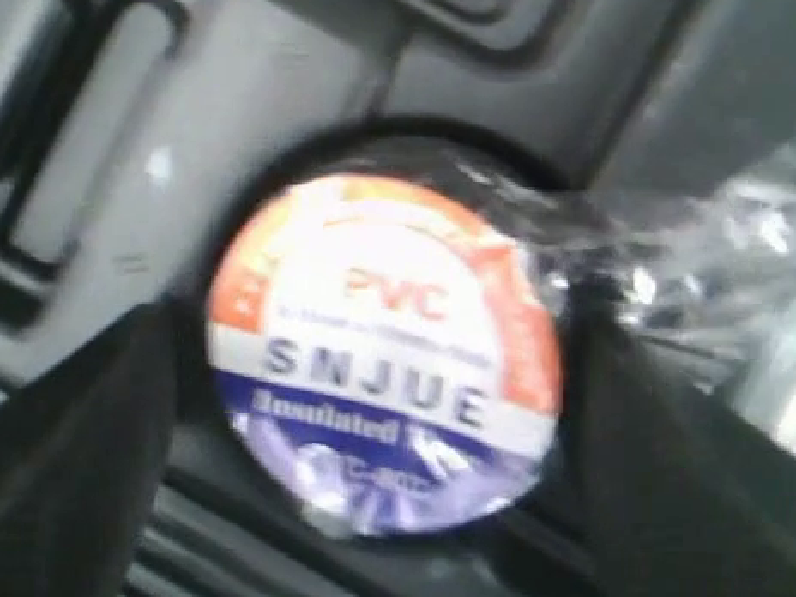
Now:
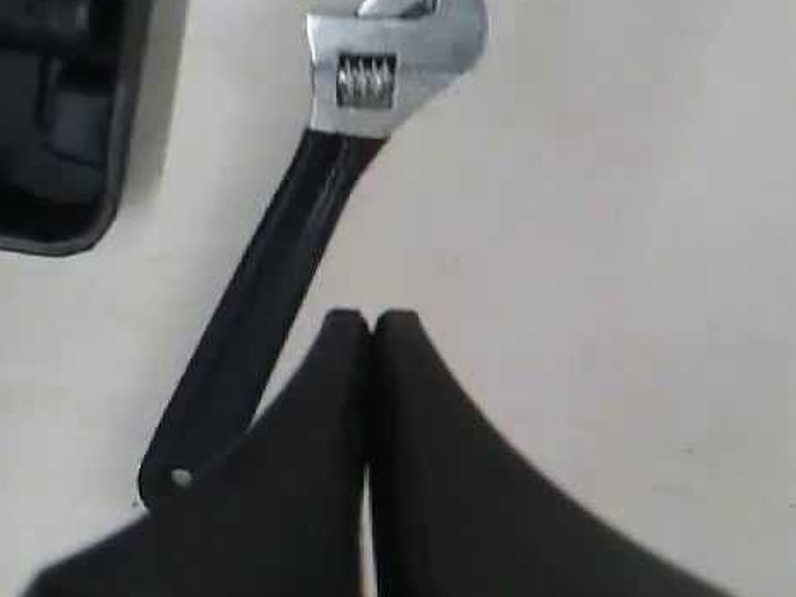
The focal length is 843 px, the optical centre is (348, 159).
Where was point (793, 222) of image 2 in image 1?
out of view
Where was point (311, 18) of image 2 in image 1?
out of view
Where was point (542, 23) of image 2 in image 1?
out of view
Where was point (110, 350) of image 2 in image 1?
out of view
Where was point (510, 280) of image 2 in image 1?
out of view
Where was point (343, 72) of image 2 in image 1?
out of view
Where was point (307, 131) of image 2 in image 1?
out of view
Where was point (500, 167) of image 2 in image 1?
out of view
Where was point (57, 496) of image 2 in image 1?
out of view
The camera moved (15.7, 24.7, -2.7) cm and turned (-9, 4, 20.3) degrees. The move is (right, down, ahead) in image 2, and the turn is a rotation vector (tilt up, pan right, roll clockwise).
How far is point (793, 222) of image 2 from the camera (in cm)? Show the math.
In image 1: out of view, so can't triangulate
Depth ≈ 25.3 cm
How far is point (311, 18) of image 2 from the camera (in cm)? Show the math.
In image 1: out of view, so can't triangulate
Depth ≈ 23.2 cm
